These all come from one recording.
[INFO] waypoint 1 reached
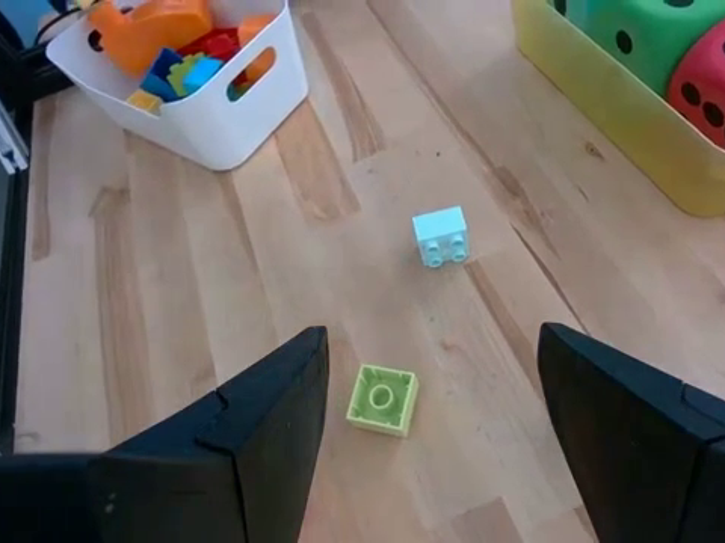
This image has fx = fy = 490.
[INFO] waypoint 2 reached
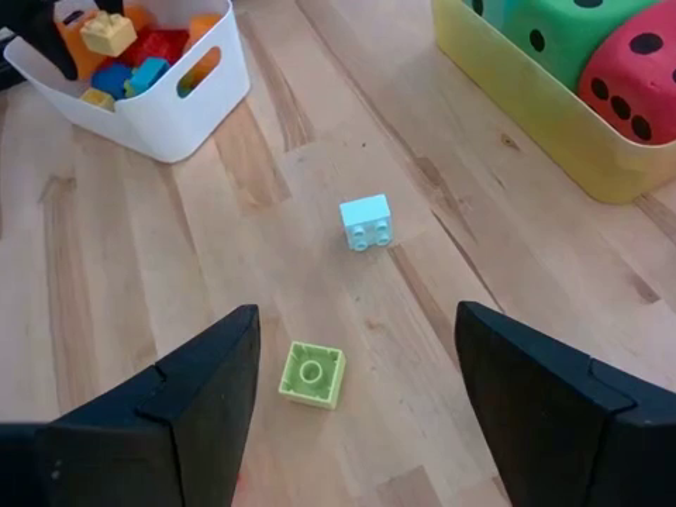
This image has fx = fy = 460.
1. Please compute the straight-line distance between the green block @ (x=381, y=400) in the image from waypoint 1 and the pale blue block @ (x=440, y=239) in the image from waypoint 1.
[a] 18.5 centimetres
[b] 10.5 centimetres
b
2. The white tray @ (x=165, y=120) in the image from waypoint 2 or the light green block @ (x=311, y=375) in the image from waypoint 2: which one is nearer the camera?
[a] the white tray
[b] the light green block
b
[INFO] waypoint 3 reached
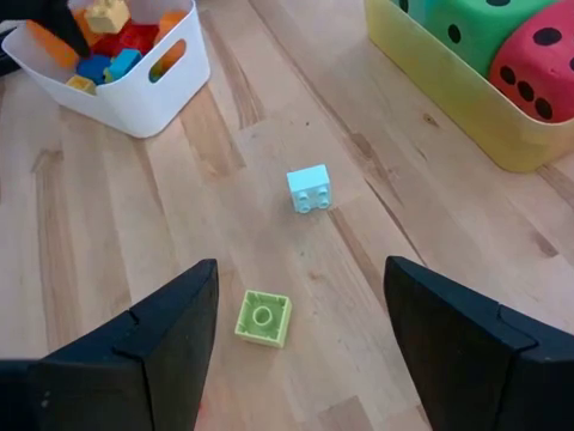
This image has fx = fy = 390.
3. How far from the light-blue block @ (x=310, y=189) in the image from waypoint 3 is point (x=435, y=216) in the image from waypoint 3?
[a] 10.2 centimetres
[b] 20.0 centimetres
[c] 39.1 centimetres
a
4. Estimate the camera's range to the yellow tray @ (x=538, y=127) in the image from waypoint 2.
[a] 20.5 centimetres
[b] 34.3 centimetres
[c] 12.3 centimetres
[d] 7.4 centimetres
b
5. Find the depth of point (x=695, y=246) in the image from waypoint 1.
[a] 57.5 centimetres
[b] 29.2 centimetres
b
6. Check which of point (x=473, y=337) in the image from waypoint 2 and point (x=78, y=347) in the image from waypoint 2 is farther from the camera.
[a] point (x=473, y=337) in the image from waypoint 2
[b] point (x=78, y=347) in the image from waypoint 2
b
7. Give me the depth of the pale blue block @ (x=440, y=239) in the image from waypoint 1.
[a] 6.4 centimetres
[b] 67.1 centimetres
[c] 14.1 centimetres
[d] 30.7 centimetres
d
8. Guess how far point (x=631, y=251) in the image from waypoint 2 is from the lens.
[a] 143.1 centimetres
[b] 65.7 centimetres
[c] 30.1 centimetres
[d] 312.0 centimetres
c
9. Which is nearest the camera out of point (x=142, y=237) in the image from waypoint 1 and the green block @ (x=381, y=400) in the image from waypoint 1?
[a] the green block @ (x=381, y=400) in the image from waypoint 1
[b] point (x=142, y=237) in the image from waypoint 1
a
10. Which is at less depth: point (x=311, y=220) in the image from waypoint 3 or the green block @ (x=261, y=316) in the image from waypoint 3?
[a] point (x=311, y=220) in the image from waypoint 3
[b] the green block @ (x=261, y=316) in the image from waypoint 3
b
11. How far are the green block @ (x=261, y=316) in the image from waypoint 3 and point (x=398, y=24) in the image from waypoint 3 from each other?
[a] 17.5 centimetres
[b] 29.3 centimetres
b
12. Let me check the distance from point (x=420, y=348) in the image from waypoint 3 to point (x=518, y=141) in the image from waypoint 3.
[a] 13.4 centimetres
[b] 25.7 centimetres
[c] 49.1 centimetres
b
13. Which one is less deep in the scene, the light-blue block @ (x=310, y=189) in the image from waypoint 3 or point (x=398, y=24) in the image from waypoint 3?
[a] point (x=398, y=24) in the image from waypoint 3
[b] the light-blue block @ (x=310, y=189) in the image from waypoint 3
b
